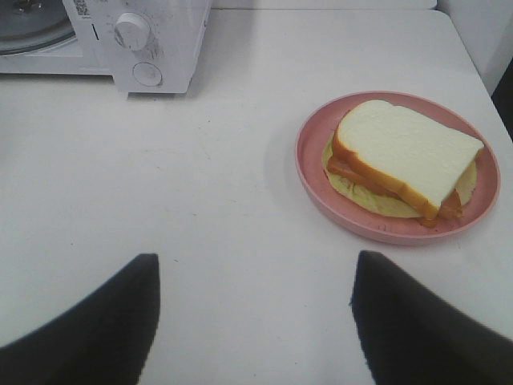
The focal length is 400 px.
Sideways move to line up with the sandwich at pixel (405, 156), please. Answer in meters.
0.150 meters to the right
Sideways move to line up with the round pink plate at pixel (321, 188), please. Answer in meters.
0.074 meters to the right
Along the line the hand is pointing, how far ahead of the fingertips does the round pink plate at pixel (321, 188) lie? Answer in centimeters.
28.9 centimeters
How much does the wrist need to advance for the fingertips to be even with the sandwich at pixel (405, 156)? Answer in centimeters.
26.8 centimeters
